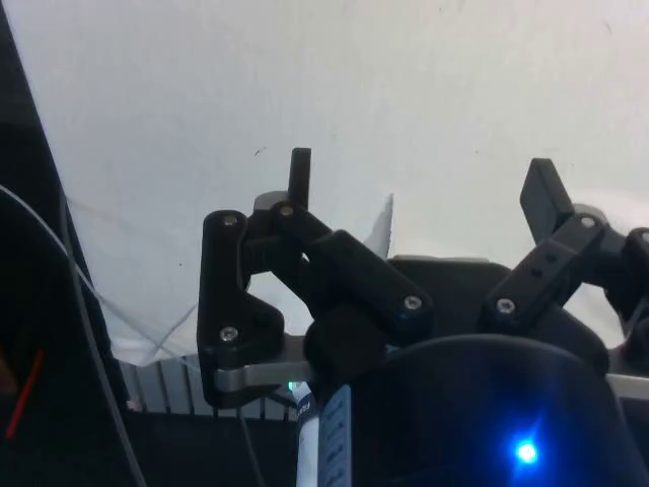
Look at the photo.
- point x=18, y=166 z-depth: 726 millimeters.
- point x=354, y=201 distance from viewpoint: 692 millimeters.
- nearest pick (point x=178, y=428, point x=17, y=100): Point x=17, y=100.
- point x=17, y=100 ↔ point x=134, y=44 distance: 176 millimeters.
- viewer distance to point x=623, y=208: 677 millimeters.
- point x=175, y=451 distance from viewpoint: 1026 millimeters.
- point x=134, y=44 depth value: 570 millimeters.
